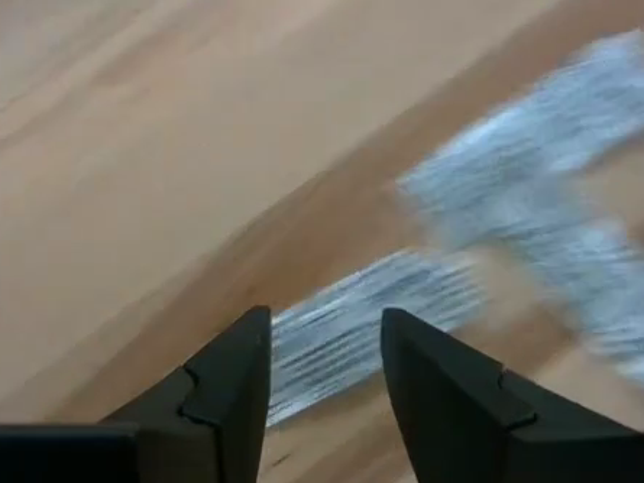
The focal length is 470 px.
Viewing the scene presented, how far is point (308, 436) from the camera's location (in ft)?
0.448

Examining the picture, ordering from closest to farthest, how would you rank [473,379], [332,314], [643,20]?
[473,379], [332,314], [643,20]

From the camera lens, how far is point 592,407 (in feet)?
0.472

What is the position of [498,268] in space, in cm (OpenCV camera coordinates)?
(5.3, 0.8, 14.7)

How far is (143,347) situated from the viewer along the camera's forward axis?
13.6 cm

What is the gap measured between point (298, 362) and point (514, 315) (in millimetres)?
66

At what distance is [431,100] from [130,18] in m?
0.101

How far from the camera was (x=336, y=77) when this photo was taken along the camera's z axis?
151 millimetres

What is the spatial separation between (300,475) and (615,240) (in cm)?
11.8

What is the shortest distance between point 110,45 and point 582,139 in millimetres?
153

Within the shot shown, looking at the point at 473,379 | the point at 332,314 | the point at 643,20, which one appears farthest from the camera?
the point at 643,20

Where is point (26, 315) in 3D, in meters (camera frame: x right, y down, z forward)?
(-0.090, 0.023, 0.135)

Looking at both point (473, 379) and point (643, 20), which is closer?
point (473, 379)

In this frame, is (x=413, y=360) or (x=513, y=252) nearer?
(x=413, y=360)

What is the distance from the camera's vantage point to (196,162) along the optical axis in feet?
0.474

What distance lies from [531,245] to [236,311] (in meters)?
0.092

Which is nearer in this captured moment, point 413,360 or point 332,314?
point 413,360

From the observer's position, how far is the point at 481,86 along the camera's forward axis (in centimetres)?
15.4

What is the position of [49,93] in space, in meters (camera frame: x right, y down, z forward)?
(-0.087, -0.048, 0.144)

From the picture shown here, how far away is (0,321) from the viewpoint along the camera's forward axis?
134 mm

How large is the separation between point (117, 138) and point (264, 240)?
0.057 metres

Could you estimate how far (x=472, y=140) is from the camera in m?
0.150

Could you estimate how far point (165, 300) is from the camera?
0.138m
